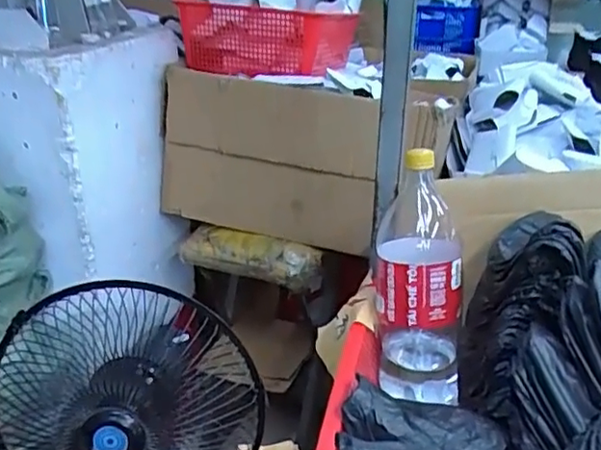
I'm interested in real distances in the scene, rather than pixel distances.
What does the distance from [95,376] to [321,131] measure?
846 millimetres

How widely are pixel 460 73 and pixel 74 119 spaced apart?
3.760ft

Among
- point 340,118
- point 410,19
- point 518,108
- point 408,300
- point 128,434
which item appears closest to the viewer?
point 128,434

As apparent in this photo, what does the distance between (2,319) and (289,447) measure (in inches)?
28.05

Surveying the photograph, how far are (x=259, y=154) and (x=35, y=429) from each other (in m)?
0.84

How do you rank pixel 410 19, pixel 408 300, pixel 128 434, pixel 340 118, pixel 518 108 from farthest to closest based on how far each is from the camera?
pixel 518 108
pixel 340 118
pixel 410 19
pixel 408 300
pixel 128 434

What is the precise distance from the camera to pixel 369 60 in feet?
6.63

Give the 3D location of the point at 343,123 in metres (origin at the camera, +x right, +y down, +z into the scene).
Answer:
(0.087, -0.207, 1.231)

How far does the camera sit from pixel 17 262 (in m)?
1.06

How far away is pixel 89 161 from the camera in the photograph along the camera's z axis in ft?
4.07

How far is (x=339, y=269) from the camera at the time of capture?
53.15 inches

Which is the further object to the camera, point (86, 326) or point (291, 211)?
point (291, 211)

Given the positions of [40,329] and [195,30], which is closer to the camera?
[40,329]

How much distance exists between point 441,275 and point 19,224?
741mm

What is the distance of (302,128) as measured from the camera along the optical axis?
1252 mm

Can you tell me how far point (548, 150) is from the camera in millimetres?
1312

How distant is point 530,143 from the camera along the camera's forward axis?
136.0cm

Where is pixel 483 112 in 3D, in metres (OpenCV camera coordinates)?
(0.415, -0.254, 1.366)

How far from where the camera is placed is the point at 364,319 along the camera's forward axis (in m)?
0.68

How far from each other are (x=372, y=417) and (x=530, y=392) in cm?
13.6

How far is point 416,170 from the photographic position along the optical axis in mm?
652

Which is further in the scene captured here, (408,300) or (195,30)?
(195,30)

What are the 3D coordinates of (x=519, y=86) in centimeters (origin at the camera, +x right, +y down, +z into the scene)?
(52.9, -33.6, 145.9)
